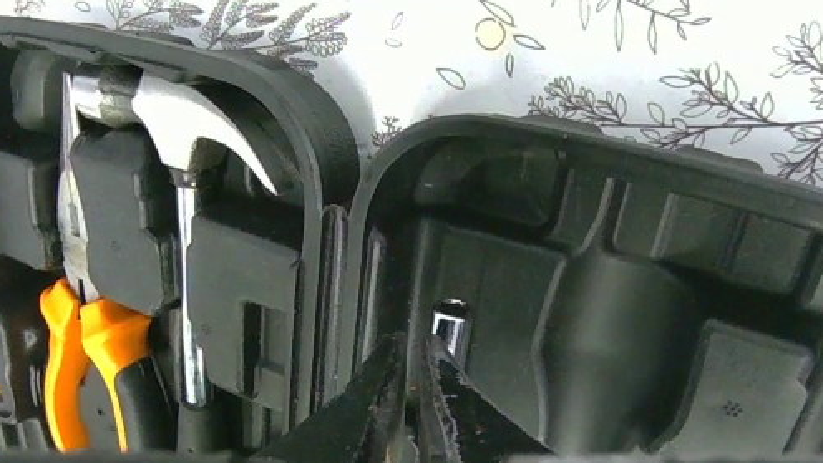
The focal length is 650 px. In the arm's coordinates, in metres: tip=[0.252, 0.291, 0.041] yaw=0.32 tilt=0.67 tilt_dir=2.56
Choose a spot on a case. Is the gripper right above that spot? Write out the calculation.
Case: pixel (661, 302)
Going straight down, the gripper lands at: (469, 296)
Offset right in the image ≈ 0.051 m
Offset up in the image ≈ 0.017 m
Image right, in the arm's axes = (cos(yaw), sin(yaw)) = (cos(0.32), sin(0.32)) = (0.949, 0.315)
Image up, in the arm's axes = (-sin(yaw), cos(yaw)) = (-0.315, 0.949)
Move = offset right * image right + offset up * image up = 0.051 * (0.949, 0.315) + 0.017 * (-0.315, 0.949) = (0.043, 0.032) m
New position = tip + move = (0.252, 0.291) + (0.043, 0.032) = (0.295, 0.323) m
Length of the move = sqrt(0.043^2 + 0.032^2) = 0.054 m
Lined up (within 0.02 m)? 0.054 >= 0.02, so no
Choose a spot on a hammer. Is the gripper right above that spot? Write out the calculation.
Hammer: pixel (193, 133)
Going straight down, the gripper lands at: (469, 296)
Offset right in the image ≈ -0.067 m
Offset up in the image ≈ 0.044 m
Image right, in the arm's axes = (cos(yaw), sin(yaw)) = (cos(0.32), sin(0.32)) = (0.949, 0.315)
Image up, in the arm's axes = (-sin(yaw), cos(yaw)) = (-0.315, 0.949)
Move = offset right * image right + offset up * image up = -0.067 * (0.949, 0.315) + 0.044 * (-0.315, 0.949) = (-0.077, 0.021) m
New position = tip + move = (0.252, 0.291) + (-0.077, 0.021) = (0.175, 0.312) m
Length of the move = sqrt((-0.077)^2 + 0.021^2) = 0.080 m
Lined up (within 0.02 m)? 0.080 >= 0.02, so no
